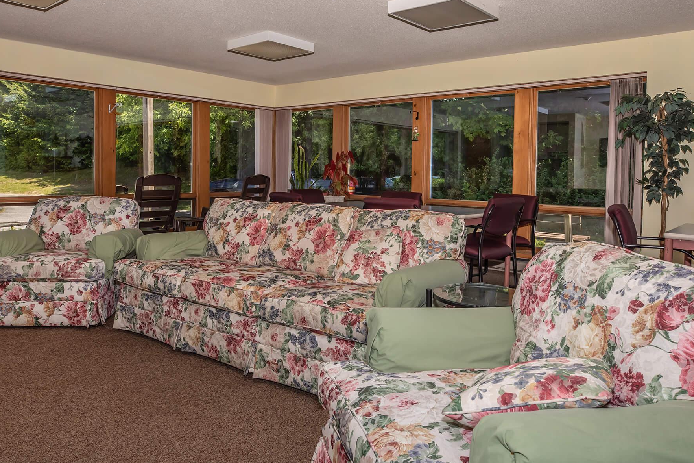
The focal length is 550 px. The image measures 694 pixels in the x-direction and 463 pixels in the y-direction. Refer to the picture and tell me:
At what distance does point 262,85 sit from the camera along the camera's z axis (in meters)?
8.45

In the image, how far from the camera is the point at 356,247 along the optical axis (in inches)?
131

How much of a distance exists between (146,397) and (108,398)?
0.18m

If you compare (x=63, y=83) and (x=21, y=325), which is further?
(x=63, y=83)

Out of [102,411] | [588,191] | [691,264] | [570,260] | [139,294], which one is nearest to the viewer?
[570,260]

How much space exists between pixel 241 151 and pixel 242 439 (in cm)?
652

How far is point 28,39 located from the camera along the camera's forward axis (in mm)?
5660

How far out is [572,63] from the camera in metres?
5.76

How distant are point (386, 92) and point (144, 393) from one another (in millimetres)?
5447

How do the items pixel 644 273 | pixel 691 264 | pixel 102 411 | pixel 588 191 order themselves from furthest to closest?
pixel 588 191, pixel 691 264, pixel 102 411, pixel 644 273

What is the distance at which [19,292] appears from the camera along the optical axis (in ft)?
12.9

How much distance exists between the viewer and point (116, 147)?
685cm

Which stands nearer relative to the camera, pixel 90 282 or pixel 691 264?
pixel 90 282

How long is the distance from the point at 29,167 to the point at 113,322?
3.07 m

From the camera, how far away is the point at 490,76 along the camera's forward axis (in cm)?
635

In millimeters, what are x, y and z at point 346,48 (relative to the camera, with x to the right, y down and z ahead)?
(-12, -1976, 5926)

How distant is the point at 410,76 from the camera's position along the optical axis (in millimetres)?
7070

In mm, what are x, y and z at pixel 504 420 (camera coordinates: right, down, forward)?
(319, 381, 1124)

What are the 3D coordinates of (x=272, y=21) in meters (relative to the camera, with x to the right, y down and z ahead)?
(-0.66, -1.87, 4.88)

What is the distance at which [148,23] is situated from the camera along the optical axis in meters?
4.97

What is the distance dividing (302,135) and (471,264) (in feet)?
14.6

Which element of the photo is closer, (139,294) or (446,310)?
(446,310)

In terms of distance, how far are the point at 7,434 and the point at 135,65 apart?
541 cm
